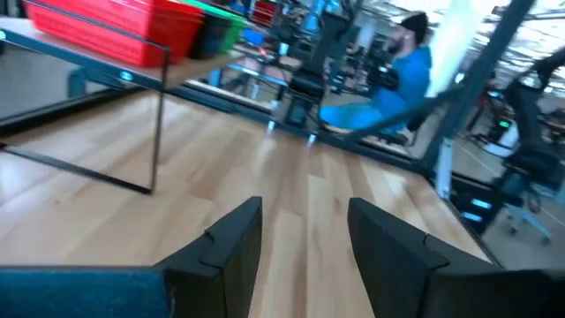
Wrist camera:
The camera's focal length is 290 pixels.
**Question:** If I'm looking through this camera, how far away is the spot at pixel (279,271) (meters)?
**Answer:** It's about 0.313 meters away.

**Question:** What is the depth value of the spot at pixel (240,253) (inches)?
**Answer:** Maybe 2.7 inches.

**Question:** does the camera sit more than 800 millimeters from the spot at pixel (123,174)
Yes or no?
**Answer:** no

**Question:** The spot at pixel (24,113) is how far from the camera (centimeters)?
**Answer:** Maybe 40.1 centimeters.

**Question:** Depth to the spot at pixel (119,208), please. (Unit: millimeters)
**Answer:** Somewhere near 323 millimeters.

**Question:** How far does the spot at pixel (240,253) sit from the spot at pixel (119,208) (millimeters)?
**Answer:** Roughly 311 millimeters in a straight line.

